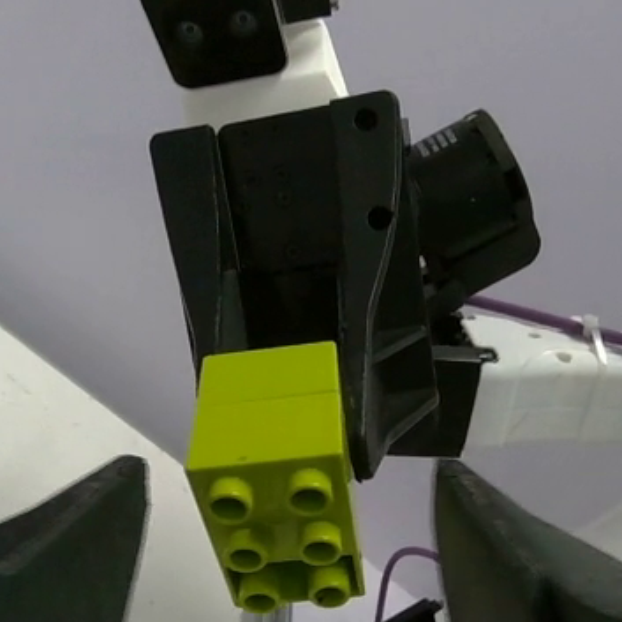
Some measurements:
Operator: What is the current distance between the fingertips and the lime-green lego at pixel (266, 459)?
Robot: About 1.4 cm
